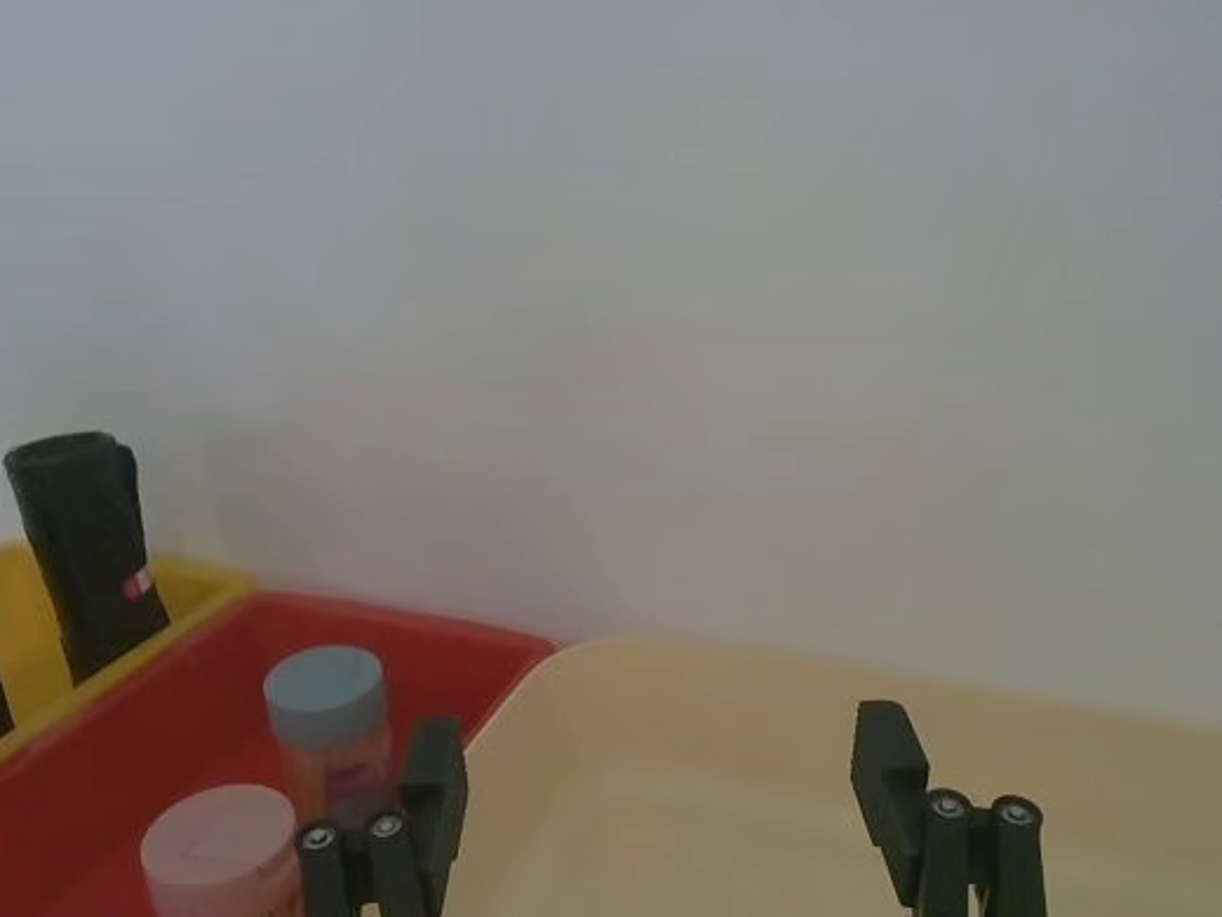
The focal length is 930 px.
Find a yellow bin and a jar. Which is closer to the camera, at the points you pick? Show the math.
Yellow bin: at (19, 624), depth ≈ 52.0 cm
Jar: at (327, 699), depth ≈ 37.5 cm
Depths: 37.5 < 52.0
Closer: jar
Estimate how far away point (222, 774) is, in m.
0.45
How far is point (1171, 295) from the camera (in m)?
0.32
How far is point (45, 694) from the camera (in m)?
0.51
